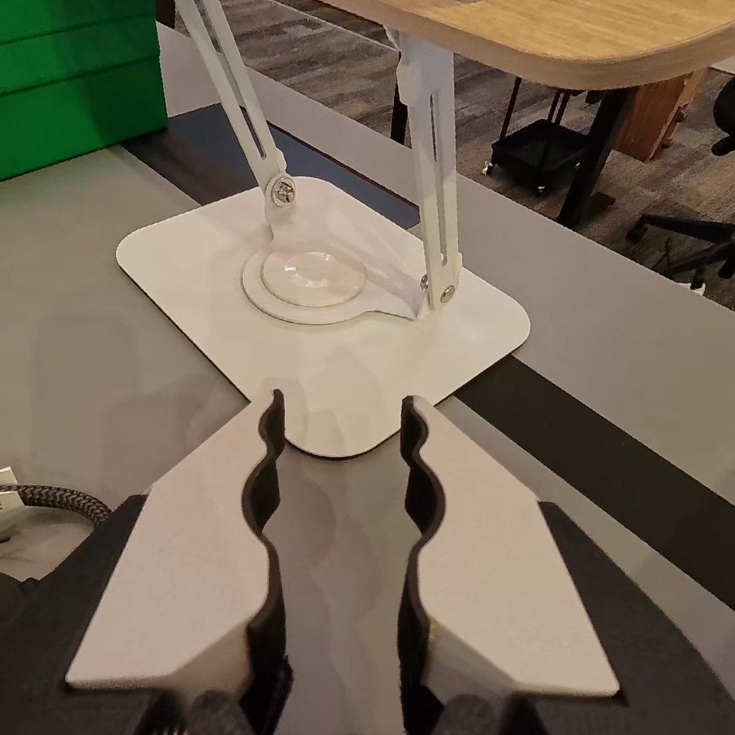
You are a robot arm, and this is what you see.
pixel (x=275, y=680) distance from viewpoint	0.15 metres
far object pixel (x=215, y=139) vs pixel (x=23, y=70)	pixel (x=215, y=139)
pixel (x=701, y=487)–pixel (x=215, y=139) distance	0.43 metres
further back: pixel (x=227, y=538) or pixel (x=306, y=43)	pixel (x=306, y=43)
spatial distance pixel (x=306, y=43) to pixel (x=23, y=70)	3.30 metres
